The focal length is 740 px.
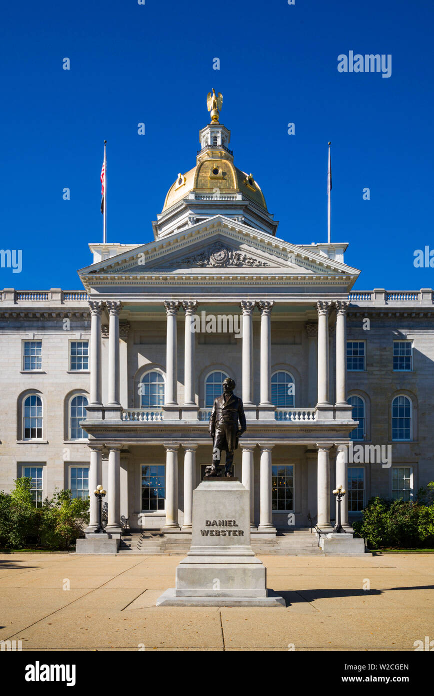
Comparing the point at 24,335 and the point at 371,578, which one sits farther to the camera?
the point at 24,335

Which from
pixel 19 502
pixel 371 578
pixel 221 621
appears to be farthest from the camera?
pixel 19 502

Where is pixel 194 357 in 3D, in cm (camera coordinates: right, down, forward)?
(-127, 55, 4138)

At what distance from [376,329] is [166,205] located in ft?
74.1

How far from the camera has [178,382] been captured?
4569 centimetres

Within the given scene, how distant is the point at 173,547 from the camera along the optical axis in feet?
122

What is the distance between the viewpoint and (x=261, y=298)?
1626 inches

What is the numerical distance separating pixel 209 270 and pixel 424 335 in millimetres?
16130

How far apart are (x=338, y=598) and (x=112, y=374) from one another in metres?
24.0

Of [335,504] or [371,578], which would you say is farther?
[335,504]

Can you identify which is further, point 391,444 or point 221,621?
point 391,444

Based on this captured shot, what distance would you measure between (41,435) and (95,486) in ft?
29.6

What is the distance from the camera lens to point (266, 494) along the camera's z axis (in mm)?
40062

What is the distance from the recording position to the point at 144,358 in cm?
4597

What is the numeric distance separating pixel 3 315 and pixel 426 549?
1162 inches

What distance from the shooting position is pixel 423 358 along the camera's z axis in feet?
159

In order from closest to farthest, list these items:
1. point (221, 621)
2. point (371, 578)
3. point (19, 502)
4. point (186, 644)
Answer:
point (186, 644) < point (221, 621) < point (371, 578) < point (19, 502)

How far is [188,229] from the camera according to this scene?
41.1 m

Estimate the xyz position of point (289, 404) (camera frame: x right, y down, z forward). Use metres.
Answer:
(4.51, 3.49, 45.84)

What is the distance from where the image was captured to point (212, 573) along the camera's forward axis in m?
17.3

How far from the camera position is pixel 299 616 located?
1577cm

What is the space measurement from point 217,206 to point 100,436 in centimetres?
2357

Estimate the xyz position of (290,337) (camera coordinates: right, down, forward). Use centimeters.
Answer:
(460, -64, 4647)
